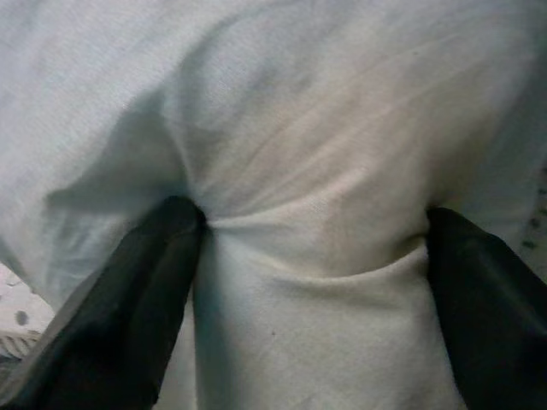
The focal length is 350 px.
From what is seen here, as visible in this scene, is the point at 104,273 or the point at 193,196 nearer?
the point at 104,273

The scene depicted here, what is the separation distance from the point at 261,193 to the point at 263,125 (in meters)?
0.01

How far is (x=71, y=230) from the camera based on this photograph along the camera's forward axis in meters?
0.09

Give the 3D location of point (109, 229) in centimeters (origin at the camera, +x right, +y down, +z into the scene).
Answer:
(-4.1, 0.7, 8.7)

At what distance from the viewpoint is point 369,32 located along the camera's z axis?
7.0 cm

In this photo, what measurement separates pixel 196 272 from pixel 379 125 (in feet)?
0.19

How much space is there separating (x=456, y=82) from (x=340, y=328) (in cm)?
5.6

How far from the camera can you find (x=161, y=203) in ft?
0.27

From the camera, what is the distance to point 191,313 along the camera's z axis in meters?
0.10

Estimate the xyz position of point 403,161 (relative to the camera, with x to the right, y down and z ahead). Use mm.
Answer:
(26, -8, 72)

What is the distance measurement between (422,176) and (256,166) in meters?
0.04

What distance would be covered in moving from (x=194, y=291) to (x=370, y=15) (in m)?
0.08

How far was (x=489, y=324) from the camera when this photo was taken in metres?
0.07

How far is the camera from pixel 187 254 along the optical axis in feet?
0.27

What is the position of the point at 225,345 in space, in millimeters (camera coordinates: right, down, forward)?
(-12, 35, 86)

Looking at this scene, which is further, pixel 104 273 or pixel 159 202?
pixel 159 202

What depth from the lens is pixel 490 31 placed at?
71 millimetres

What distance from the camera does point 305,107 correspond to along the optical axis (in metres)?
0.07

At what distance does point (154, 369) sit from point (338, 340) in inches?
1.51

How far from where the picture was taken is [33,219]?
0.09m

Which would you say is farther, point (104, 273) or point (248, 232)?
point (248, 232)
